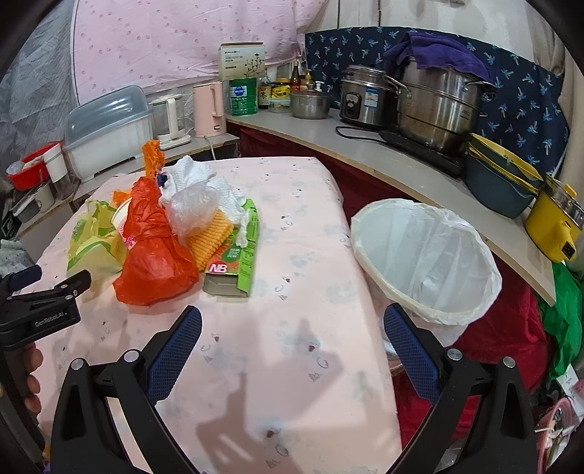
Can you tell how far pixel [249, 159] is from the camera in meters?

Its depth is about 0.548 metres.

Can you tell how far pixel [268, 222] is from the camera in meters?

Its depth is about 0.348 metres.

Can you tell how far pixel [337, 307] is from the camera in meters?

Its depth is about 0.235 metres.

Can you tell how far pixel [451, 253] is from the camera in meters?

Its depth is about 0.351 metres.

